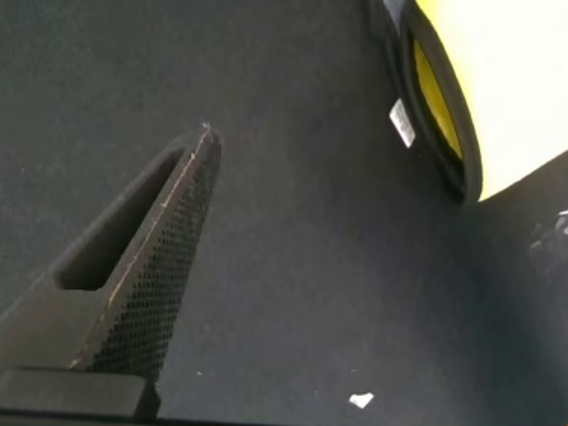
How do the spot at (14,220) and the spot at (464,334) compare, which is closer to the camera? spot at (14,220)
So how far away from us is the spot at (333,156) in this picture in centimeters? 27.7
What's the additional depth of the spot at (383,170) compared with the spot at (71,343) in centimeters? 20.9
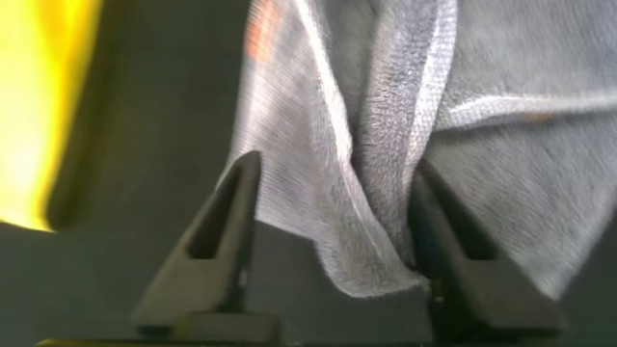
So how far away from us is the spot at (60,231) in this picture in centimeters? 17.6
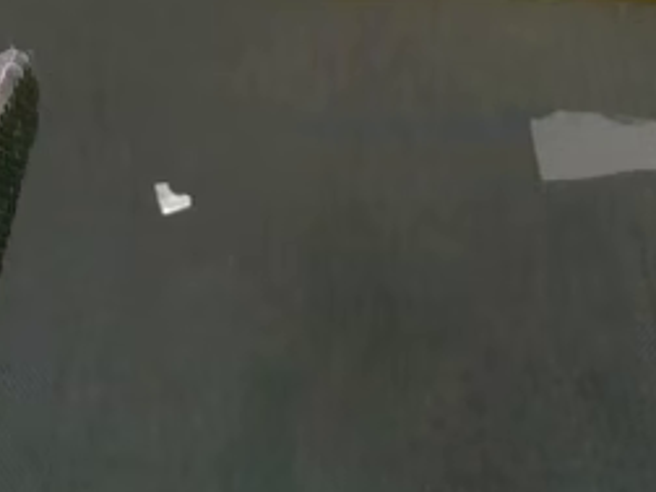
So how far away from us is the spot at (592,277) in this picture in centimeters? 31.7
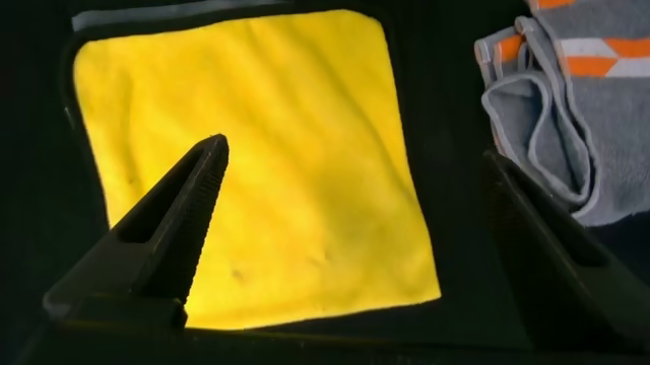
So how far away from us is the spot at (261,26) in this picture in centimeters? 27.7
